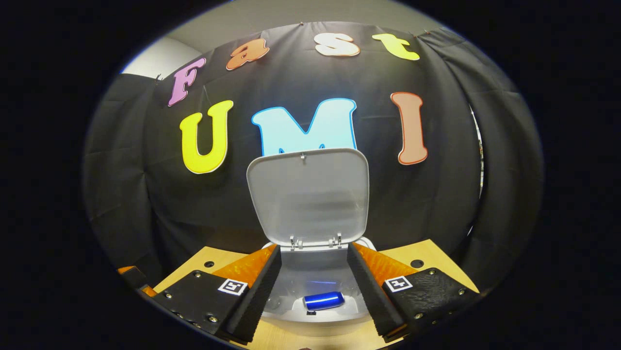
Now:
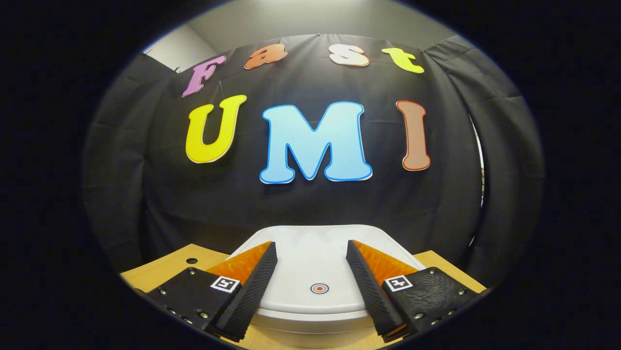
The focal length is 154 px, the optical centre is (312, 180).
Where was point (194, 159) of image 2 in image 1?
[194, 170]
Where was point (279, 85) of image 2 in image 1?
[265, 86]
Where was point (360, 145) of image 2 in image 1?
[354, 144]
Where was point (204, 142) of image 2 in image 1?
[200, 152]
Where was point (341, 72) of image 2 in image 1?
[329, 64]
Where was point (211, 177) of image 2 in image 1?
[213, 184]
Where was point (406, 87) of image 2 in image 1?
[401, 76]
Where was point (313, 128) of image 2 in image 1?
[305, 130]
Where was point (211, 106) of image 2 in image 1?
[200, 114]
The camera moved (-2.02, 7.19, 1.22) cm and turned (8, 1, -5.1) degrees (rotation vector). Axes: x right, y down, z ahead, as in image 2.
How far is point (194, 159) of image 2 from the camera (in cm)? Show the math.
Match in image 1: (194, 170)
Lens distortion: too large to triangulate
Depth by eye ≈ 46.7 cm
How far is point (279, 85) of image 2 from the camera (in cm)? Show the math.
Match in image 1: (265, 86)
Lens distortion: too large to triangulate
Depth by eye ≈ 46.6 cm
